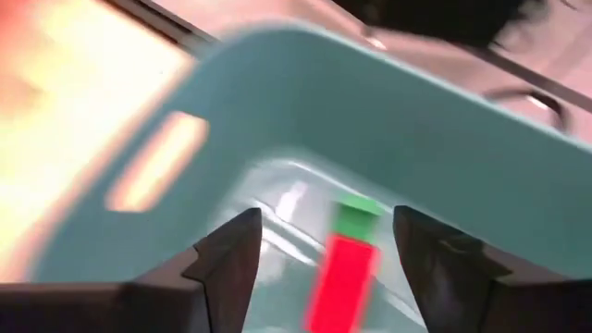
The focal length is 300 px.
Q: am i right that the red block at (342, 272) is further from camera than the surface at (210, 314)
A: Yes
Q: how much further back is the surface at (348, 141) compared to the surface at (179, 96)
(Unit: inches)
A: 3.2 inches
Q: What depth does the camera see the surface at (154, 230) at? (Unit: inches)
A: 7.0 inches
Q: Taking the surface at (469, 251) as the reference, how far behind it is the surface at (99, 118) in depth? (Unit: inches)
A: 7.7 inches
